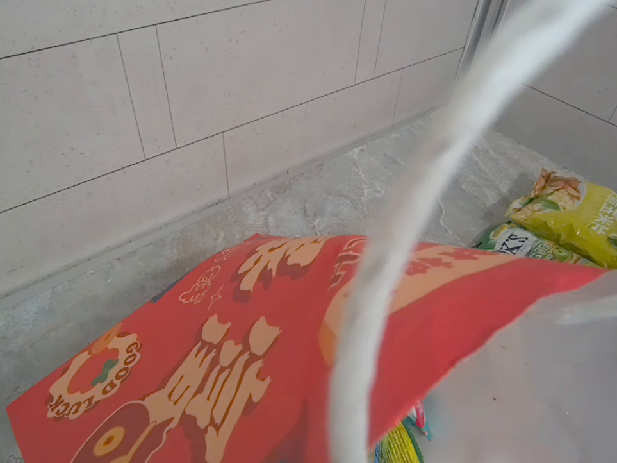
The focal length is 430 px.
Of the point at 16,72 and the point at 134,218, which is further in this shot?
the point at 134,218

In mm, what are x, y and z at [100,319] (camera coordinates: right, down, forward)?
(-194, 77, 389)

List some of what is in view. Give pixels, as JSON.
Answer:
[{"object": "white cord handle", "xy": [390, 283]}, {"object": "red wall", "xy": [190, 383]}]

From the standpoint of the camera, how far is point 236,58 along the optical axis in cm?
46.9

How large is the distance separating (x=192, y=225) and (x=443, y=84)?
47.5cm

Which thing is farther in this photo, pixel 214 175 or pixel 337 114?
pixel 337 114

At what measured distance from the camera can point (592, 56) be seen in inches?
25.91

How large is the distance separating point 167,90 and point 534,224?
1.434 feet

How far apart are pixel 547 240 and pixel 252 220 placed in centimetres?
34.0

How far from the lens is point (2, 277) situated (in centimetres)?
43.6

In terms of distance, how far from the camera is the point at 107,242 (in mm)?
489

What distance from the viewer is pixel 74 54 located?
14.71 inches

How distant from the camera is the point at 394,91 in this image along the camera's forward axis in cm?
65.7

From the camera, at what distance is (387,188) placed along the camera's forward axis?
57.3 cm

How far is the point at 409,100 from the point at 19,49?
52.3 cm

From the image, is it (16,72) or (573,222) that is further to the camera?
(573,222)

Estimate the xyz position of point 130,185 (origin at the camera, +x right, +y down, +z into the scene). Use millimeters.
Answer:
(-200, -47, 473)

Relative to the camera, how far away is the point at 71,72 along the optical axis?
0.380m
